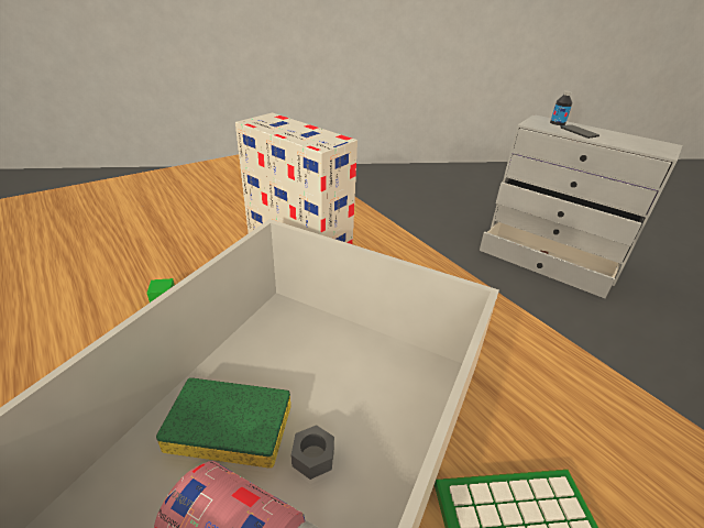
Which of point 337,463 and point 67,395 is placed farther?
point 337,463

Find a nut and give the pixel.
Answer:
(311, 440)

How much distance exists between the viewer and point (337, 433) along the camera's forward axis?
438 millimetres

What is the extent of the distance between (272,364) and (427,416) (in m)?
0.19

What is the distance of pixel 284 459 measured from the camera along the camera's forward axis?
1.357ft

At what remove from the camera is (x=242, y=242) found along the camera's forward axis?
512 mm

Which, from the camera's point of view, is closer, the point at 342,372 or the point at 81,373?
the point at 81,373

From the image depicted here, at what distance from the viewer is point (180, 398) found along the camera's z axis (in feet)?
1.43

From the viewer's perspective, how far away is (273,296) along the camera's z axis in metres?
0.61

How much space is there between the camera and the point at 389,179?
2.88 meters

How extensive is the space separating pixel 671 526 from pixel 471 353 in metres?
0.24

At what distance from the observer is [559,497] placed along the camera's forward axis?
383 millimetres

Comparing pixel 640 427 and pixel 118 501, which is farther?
pixel 640 427

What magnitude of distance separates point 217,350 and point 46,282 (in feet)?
1.01

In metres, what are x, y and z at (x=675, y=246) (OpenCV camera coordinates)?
(1.756, -0.092, 2.306)

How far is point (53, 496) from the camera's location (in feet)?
1.22

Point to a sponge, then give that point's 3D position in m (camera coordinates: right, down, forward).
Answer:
(226, 422), at (-0.123, 0.155, 0.414)

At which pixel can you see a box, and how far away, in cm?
(297, 175), 53.8 cm

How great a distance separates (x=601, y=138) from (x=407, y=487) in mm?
1910

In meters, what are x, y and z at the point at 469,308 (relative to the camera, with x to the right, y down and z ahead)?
(0.131, 0.050, 0.477)
